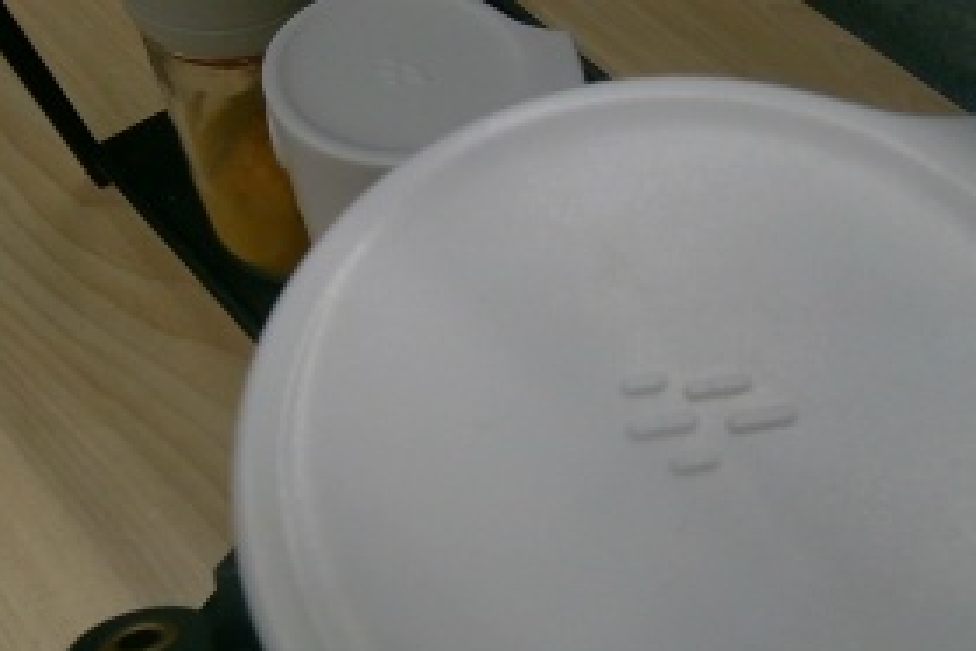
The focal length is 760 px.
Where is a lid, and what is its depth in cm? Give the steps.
Pixel: (386, 68)
Endpoints: (267, 82), (578, 82)
Span in the image = 578 - 267 = 311 px
True span ≈ 6.7 cm
Depth = focal length × true span / span in the image = 760 × 6.7 / 311 = 16.4 cm
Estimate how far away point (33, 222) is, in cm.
31.2
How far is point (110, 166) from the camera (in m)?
0.305
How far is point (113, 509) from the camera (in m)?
0.263
